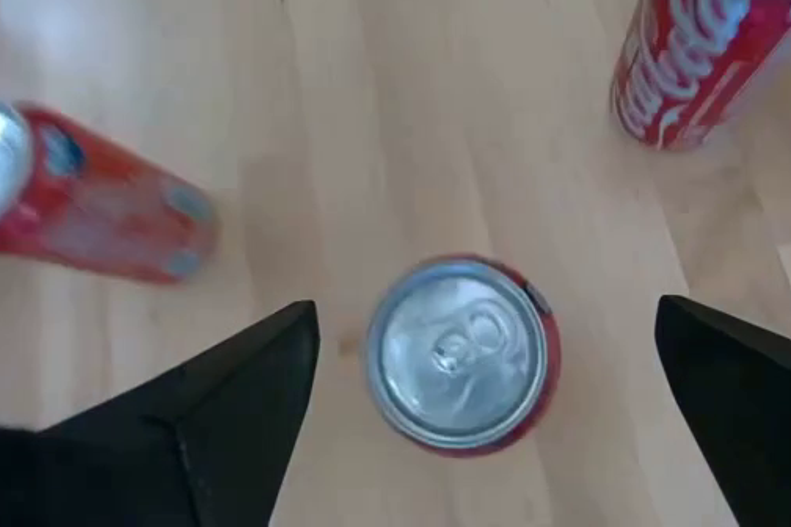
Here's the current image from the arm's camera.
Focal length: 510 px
width of the silver lid in scene (mm): 57
